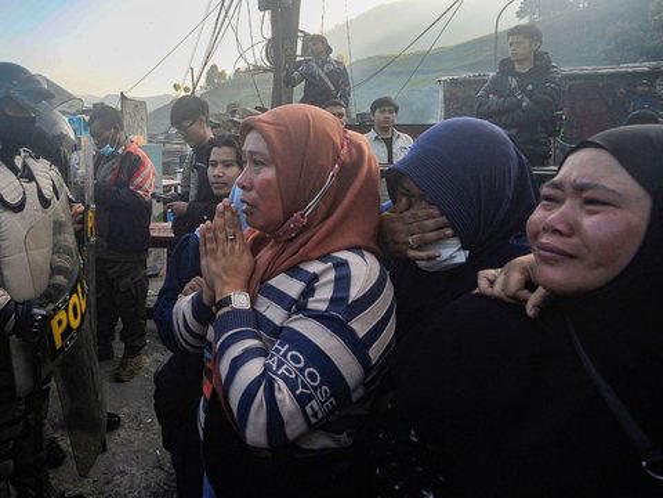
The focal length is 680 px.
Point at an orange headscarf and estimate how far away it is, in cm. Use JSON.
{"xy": [305, 179], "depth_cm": 143.7}
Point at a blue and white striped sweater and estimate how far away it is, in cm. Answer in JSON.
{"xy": [300, 349], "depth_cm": 127.0}
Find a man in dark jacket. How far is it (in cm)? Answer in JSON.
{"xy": [120, 238], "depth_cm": 348.7}
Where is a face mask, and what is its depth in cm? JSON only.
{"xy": [445, 255], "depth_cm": 142.0}
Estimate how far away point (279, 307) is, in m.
1.374
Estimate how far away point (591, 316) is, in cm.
108.3
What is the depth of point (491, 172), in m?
1.441
